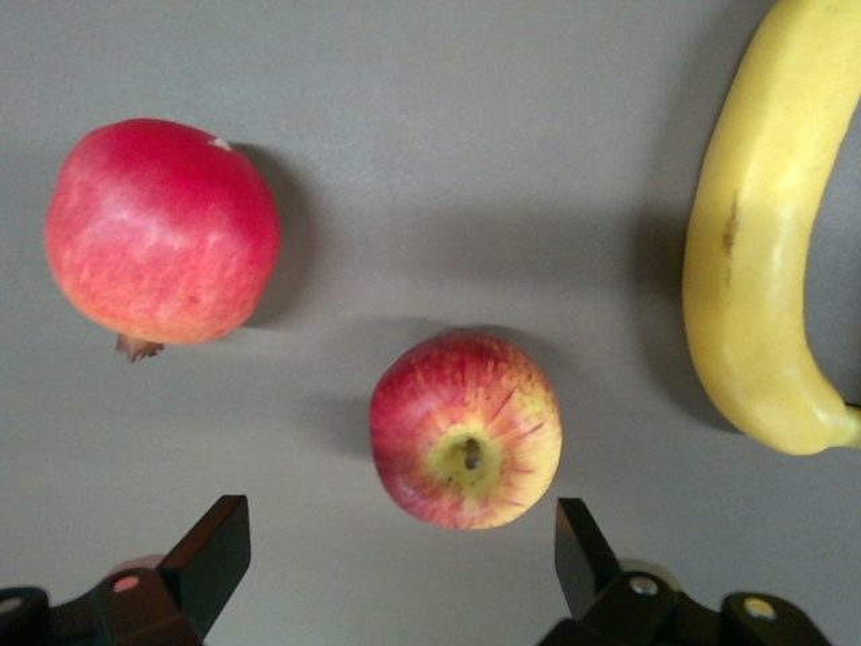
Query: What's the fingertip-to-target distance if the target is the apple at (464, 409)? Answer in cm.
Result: The gap is 4.2 cm.
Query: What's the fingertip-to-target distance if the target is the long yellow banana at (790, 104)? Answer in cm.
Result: The gap is 18.8 cm.
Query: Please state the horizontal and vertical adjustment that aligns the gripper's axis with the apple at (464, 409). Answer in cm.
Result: It's 2.0 cm right and 3.4 cm up in the gripper's frame.
